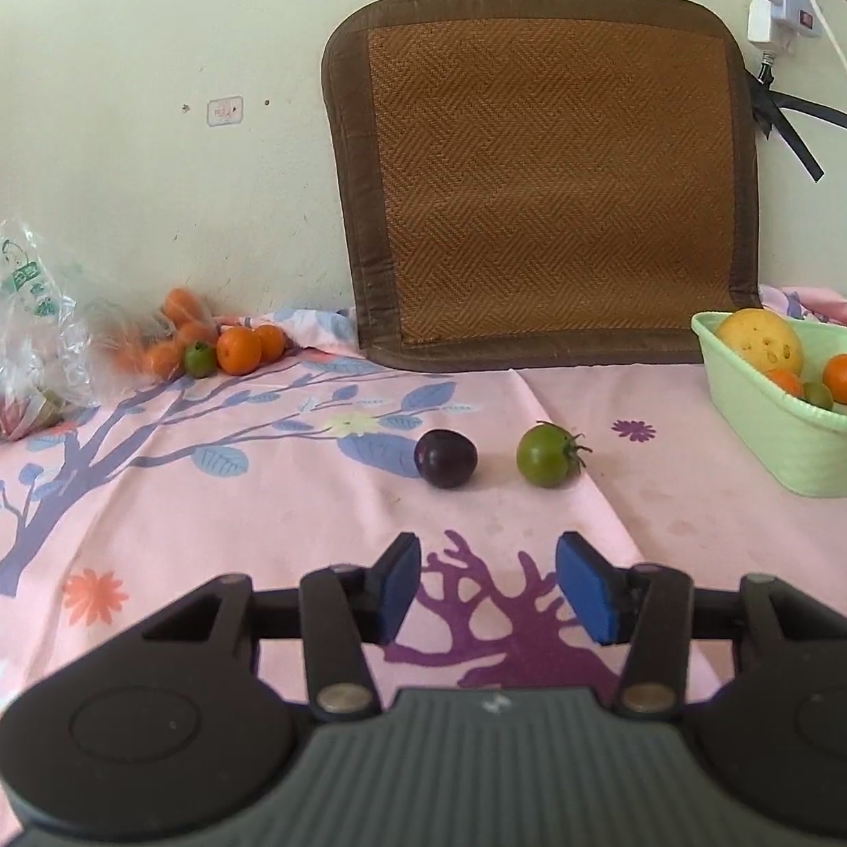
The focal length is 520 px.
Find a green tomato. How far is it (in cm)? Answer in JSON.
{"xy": [550, 459], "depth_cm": 22.2}
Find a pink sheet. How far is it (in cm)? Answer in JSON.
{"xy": [274, 474], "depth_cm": 23.6}
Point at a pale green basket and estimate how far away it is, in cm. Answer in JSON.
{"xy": [822, 452], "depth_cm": 20.3}
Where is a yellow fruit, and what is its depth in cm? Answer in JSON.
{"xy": [757, 334], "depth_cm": 28.4}
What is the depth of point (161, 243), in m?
0.371
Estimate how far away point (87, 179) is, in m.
0.319
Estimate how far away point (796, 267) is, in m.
0.488
